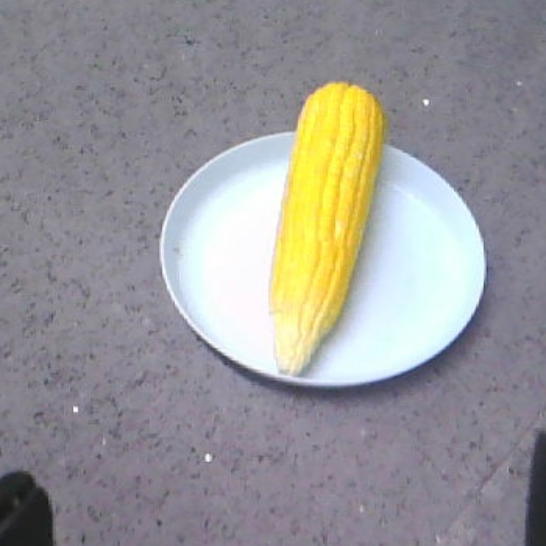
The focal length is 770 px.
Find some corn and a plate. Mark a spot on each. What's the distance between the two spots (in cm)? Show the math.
Corn: pixel (336, 158), depth ~ 42.4 cm
Plate: pixel (415, 290), depth ~ 44.1 cm
Difference across the image ~ 8.7 cm
Depth difference = 44.1 - 42.4 = 1.7 cm
Distance = sqrt(difference across the image**2 + depth difference**2) = sqrt(8.7**2 + 1.7**2) = 8.9 cm
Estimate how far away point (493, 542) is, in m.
0.36
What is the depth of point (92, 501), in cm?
36.6
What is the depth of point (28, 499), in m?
0.10
